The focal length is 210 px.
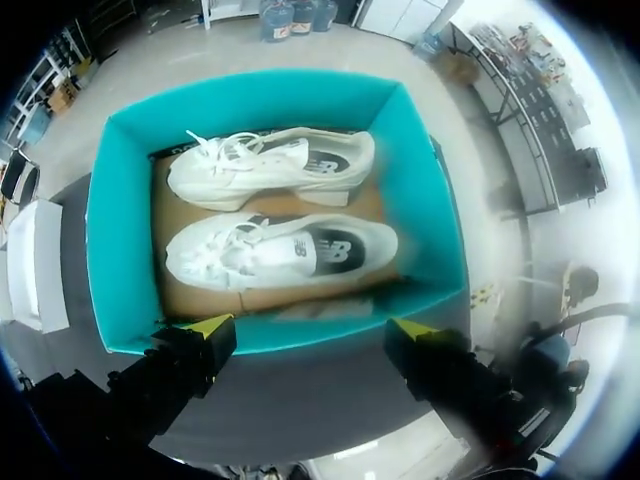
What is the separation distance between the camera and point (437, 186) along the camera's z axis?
222 mm

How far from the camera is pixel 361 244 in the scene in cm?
27.3

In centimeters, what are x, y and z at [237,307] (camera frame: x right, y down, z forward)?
(-11.3, 9.6, 29.1)

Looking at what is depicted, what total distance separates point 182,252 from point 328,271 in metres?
0.185

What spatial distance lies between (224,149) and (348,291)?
26.8 cm

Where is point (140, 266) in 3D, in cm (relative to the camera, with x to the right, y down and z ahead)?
(-24.2, 3.3, 22.2)

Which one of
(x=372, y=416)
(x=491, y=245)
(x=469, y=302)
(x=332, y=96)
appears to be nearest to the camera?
(x=332, y=96)

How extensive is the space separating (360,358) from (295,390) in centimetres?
12.6

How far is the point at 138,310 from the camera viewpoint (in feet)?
0.634

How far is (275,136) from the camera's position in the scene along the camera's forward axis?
224 mm

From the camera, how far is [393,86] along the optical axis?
0.225 meters

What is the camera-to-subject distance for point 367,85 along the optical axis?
9.03 inches

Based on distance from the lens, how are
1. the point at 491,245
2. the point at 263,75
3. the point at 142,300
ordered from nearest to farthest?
the point at 263,75
the point at 142,300
the point at 491,245

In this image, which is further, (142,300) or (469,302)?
(469,302)

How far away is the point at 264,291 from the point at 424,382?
0.266 m

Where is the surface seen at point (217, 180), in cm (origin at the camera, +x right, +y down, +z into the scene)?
(-11.6, -7.6, 23.1)

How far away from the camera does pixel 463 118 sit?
149.0cm

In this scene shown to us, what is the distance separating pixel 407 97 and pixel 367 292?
0.989ft

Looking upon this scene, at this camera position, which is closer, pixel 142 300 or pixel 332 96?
pixel 142 300

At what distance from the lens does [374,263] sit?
0.238 m

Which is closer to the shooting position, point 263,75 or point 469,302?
point 263,75

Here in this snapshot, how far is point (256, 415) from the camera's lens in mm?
276

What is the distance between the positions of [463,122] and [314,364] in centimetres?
239.8
